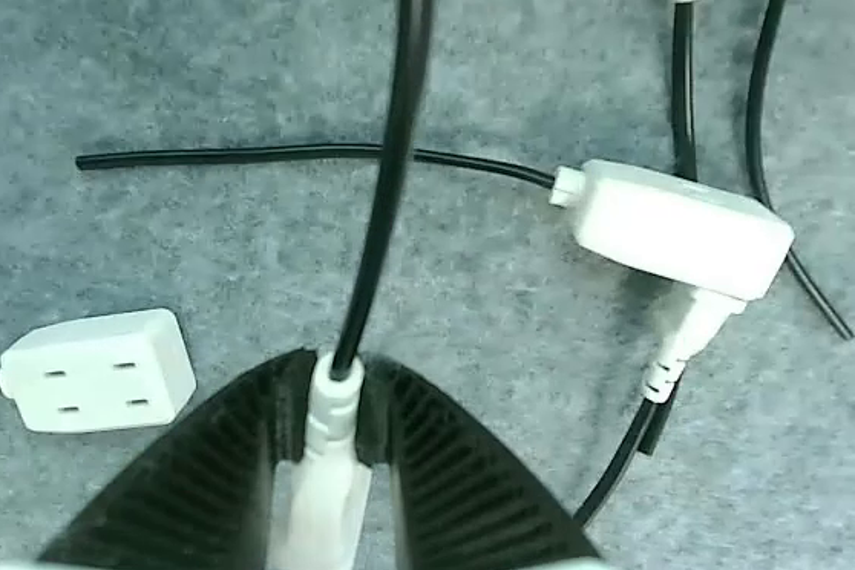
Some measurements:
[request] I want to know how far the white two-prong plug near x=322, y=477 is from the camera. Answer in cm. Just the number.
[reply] 11.1
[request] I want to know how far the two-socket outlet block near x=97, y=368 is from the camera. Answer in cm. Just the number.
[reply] 19.0
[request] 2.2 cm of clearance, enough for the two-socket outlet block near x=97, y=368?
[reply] No
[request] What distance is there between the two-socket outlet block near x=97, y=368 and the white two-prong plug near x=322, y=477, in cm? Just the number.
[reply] 10.4
